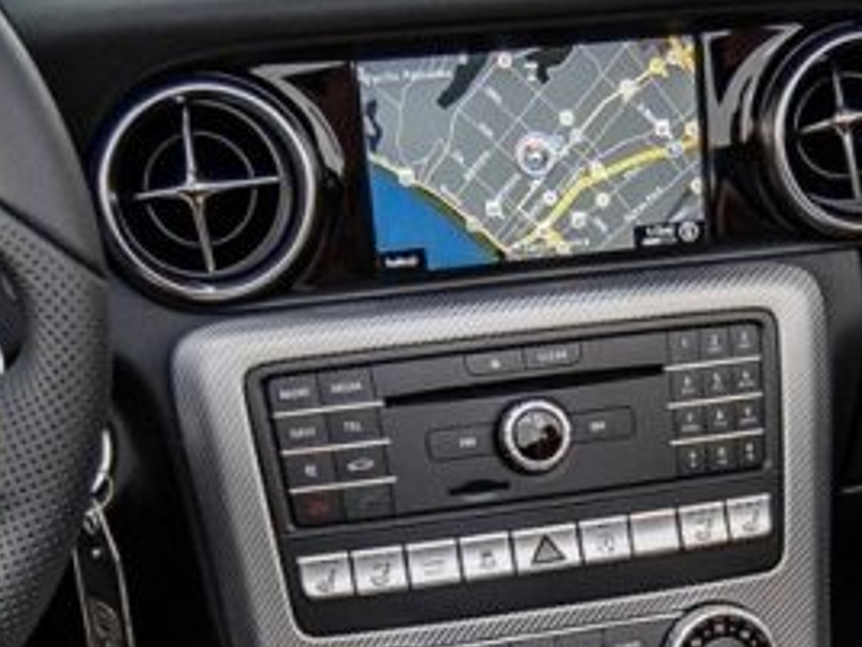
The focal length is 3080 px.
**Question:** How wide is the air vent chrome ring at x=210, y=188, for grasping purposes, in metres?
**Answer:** 0.091 metres

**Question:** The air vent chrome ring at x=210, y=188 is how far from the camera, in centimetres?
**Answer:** 121.2 centimetres

